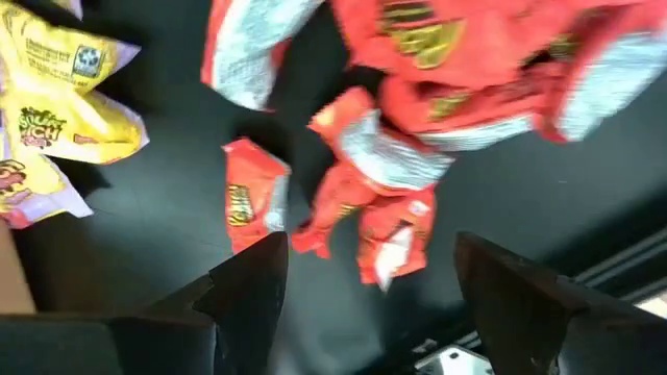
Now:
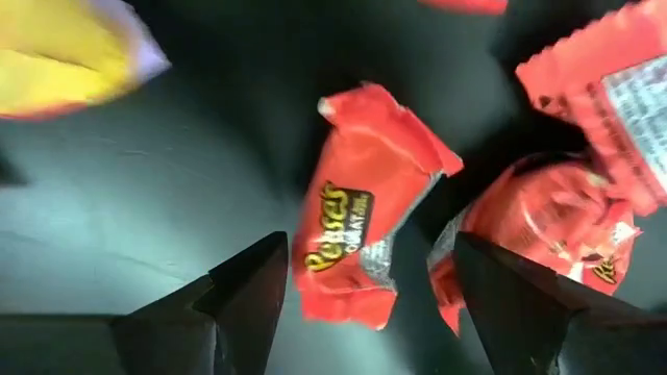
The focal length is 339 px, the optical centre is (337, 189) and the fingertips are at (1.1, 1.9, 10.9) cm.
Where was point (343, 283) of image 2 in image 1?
[253, 234]
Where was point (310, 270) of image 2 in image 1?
[230, 225]
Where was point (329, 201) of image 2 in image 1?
[230, 191]
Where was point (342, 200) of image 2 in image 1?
[236, 190]
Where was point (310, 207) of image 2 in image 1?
[226, 193]
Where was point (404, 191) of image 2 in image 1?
[263, 185]
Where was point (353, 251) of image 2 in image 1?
[252, 216]
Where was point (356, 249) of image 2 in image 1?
[253, 215]
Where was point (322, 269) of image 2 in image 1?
[238, 225]
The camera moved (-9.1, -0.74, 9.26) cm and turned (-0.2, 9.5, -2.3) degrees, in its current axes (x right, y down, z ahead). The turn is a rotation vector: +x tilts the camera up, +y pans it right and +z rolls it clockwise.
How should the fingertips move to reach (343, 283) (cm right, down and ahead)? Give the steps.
In image 1: (253, 234)
Lens distortion: small
Without the rotation = (253, 234) rotated by (0.2, -9.5, 2.3) degrees = (188, 231)
Parallax in x = 188 − 343 = -155 px
Pixels from centre = 188 − 337 = -149 px
Depth = (focal length × move right − pixels from centre × move ahead) / parallax = (339 × (-9.1) − (-149) × 9.26) / (-155) = (-3084.9 − (-1379.74)) / (-155) = -1705.16 / (-155) = 11.0 cm
Right of the camera = (x − centre x) × depth / focal length = (343 − 337) × 11.0 / 339 = 0.2 cm
Down from the camera = (y − centre y) × depth / focal length = (283 − 189) × 11.0 / 339 = 3.1 cm
Offset = (right, down, depth) − fingertips = (0.2, 3.1, 11.0) − (1.1, 1.9, 10.9) = (-0.9, 1.2, 0.1) cm
If I closed now, would that point be between the fingertips? maybe
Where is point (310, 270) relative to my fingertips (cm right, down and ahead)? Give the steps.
In image 1: (230, 225)
Lens distortion: small
Without the rotation = (230, 225) rotated by (0.2, -9.5, 2.3) degrees = (163, 220)
Parallax in x = 163 − 310 = -147 px
Pixels from centre = 163 − 337 = -174 px
Depth = (focal length × move right − pixels from centre × move ahead) / parallax = (339 × (-9.1) − (-174) × 9.26) / (-147) = (-3084.9 − (-1611.24)) / (-147) = -1473.66 / (-147) = 10.0 cm
Right of the camera = (x − centre x) × depth / focal length = (310 − 337) × 10.0 / 339 = -0.8 cm
Down from the camera = (y − centre y) × depth / focal length = (270 − 189) × 10.0 / 339 = 2.4 cm
Offset = (right, down, depth) − fingertips = (-0.8, 2.4, 10.0) − (1.1, 1.9, 10.9) = (-1.9, 0.5, -0.9) cm
If I closed now, would that point be between the fingertips? yes
